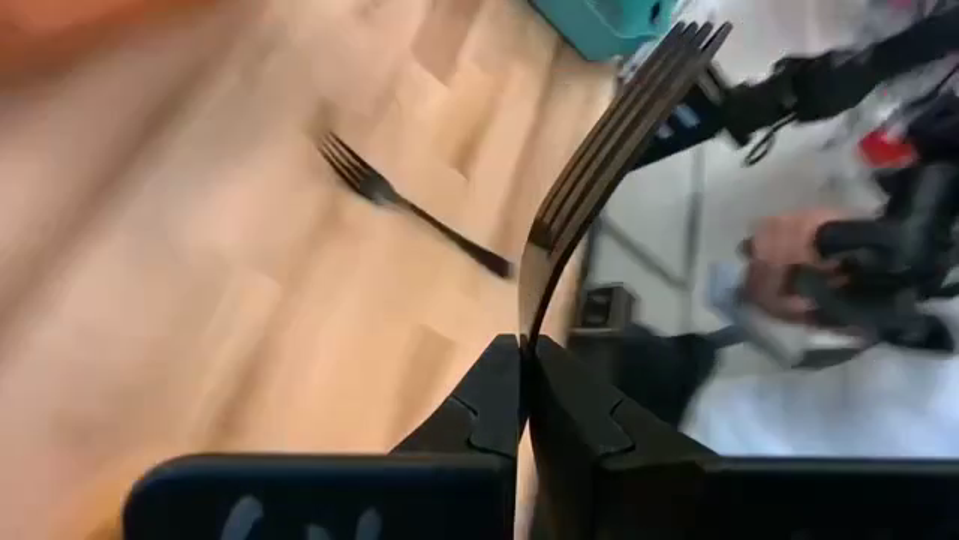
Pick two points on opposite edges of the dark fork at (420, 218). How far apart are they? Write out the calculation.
Actual span ≈ 16.2 cm
Edges: (321, 146), (500, 276)
Apparent span = √((500 − 321)² + (276 − 146)²) = 221 px
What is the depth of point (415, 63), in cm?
37.6
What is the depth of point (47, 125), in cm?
22.8
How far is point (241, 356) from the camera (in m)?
0.259
